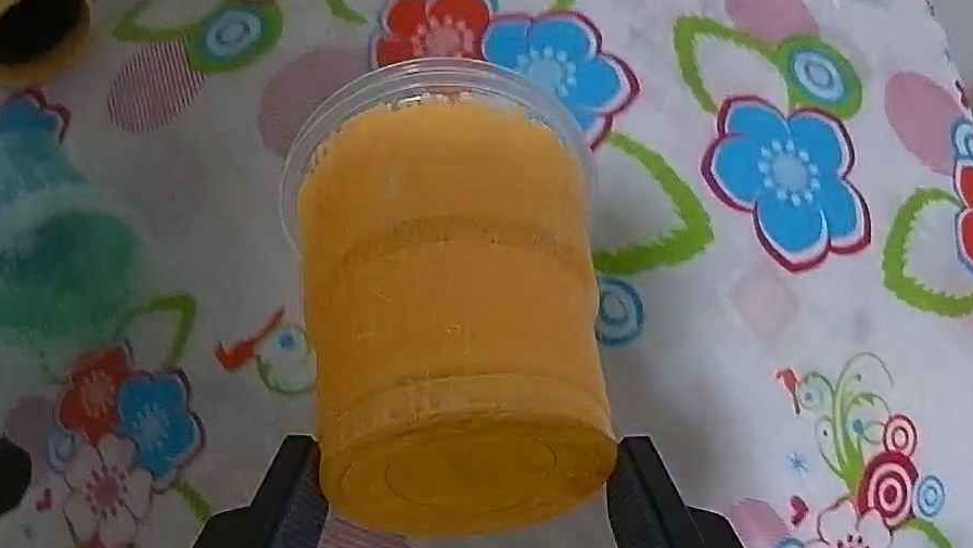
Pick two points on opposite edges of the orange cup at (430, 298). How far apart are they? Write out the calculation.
Real size: about 5.3 cm
Opposite edges: (304, 309), (596, 285)
Size in the image = sqrt((596 - 304)^2 + (309 - 285)^2) = 293 px
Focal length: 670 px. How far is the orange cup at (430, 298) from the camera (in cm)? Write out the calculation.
Depth = focal length * real size / size in the image = 670 * 5.3 / 293 = 12.1 cm
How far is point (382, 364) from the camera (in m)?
0.101
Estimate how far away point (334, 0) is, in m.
0.299
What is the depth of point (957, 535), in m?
0.198
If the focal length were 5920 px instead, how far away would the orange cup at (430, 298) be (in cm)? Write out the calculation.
Depth = focal length * real size / size in the image = 5920 * 5.3 / 293 = 107.1 cm
